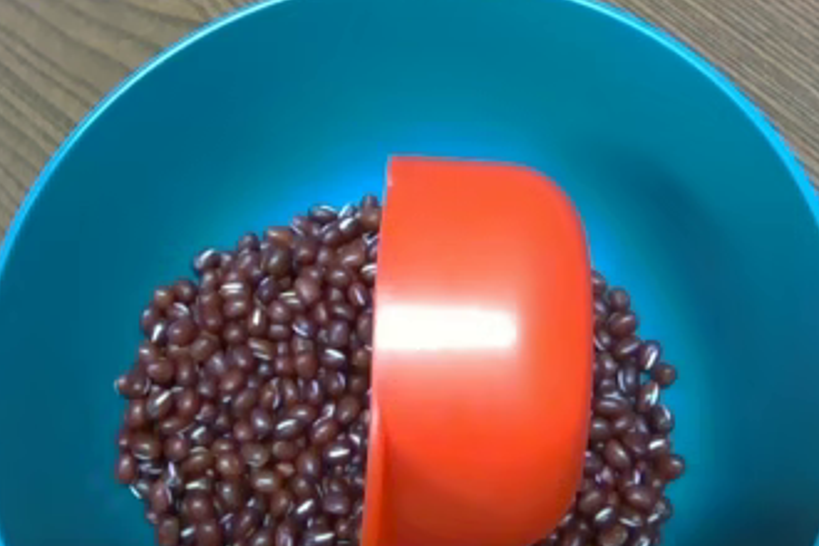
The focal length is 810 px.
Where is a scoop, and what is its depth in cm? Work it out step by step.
Position in the image: (482, 281)
Edges: (371, 423), (584, 437)
Span in pixels = √((584 - 371)² + (437 - 423)²) = 213 px
Real span ≈ 2.8 cm
Distance = focal length × real span / span in pixels = 810 × 2.8 / 213 = 10.6 cm
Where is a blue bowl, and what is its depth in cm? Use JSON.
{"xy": [438, 63], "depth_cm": 19.2}
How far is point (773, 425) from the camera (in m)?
0.160
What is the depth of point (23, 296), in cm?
16.8
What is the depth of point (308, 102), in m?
0.199
